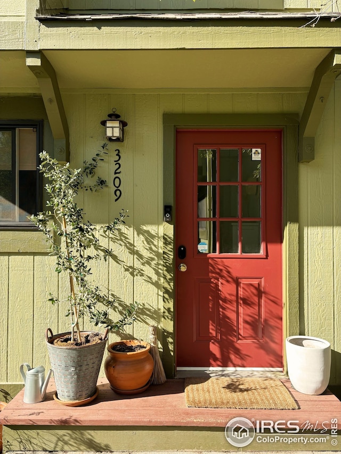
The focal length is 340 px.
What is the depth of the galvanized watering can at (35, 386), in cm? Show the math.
Edge pixels: (27, 363), (27, 403)
Real size ≈ 28.5 cm
Size in the image = 403 − 363 = 40 px
Distance from the camera = focal length × real size ÷ size in the image = 340 × 28.5 ÷ 40 = 242.2 cm
